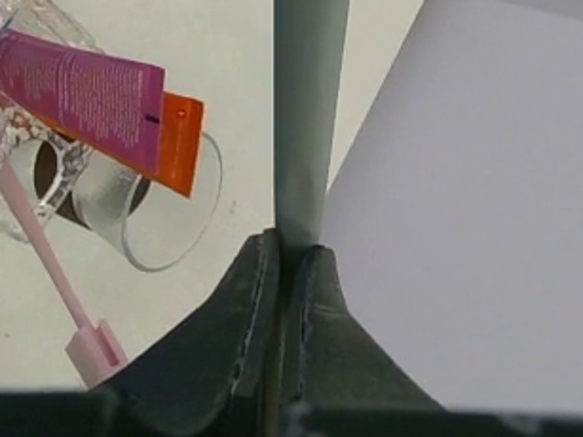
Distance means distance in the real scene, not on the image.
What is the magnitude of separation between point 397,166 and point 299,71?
30.97 inches

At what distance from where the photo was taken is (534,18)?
91.4 cm

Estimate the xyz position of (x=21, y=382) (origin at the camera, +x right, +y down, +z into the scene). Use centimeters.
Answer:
(-18.8, 11.4, 53.5)

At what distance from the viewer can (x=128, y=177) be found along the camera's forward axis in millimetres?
383

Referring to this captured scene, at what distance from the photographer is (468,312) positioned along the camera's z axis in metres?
0.829

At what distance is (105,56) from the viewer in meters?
0.301

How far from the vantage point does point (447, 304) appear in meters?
0.839

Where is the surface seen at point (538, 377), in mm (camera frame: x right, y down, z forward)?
(259, 166, 787)

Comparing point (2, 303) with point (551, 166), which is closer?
point (2, 303)

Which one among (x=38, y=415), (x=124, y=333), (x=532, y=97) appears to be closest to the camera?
(x=38, y=415)

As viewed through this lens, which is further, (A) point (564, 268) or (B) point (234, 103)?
(A) point (564, 268)

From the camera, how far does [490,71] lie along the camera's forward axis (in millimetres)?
909

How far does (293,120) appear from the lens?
135 millimetres

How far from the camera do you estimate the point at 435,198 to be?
0.880 m

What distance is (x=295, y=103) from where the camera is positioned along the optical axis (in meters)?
0.134

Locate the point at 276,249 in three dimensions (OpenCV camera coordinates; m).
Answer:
(-0.003, 0.005, 0.131)

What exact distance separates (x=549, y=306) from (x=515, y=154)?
18.2 cm

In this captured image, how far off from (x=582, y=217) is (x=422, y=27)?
1.051 feet

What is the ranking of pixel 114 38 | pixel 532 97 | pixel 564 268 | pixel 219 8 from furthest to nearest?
pixel 532 97 > pixel 564 268 > pixel 219 8 > pixel 114 38

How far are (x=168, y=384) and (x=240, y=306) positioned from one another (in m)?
0.027

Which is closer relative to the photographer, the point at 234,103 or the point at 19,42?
the point at 19,42

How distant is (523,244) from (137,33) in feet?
1.691

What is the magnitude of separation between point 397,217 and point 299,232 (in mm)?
757
